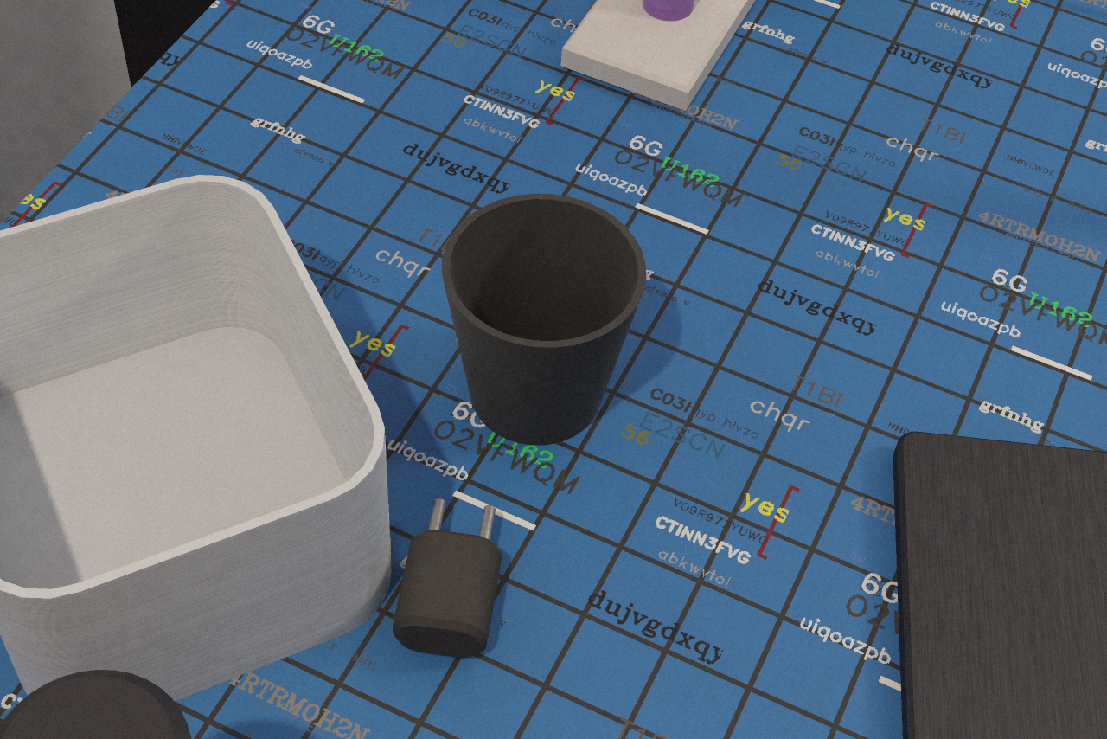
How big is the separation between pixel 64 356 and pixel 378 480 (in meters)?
0.17

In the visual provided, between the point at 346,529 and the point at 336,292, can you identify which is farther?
the point at 336,292

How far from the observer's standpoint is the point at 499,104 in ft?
2.56

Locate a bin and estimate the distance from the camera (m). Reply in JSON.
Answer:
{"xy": [177, 440], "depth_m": 0.649}

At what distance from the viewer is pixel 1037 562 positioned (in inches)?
24.57

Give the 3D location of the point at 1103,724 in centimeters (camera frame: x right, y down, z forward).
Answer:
(19.3, 12.5, 58.4)

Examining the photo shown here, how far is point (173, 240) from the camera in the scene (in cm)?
63.7

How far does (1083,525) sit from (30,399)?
412 mm

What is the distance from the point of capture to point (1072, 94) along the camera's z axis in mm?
804

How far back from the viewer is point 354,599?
1.936 feet

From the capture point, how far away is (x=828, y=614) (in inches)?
24.38

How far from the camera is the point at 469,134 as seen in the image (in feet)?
2.51

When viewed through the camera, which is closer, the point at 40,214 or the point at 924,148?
the point at 40,214

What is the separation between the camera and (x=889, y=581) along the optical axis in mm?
630

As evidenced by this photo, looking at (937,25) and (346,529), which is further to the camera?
(937,25)

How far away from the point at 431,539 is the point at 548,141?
0.24 meters

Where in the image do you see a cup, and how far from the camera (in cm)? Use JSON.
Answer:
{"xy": [540, 296], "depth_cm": 67.1}

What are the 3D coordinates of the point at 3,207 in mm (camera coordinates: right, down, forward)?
(-410, -121, 1240)
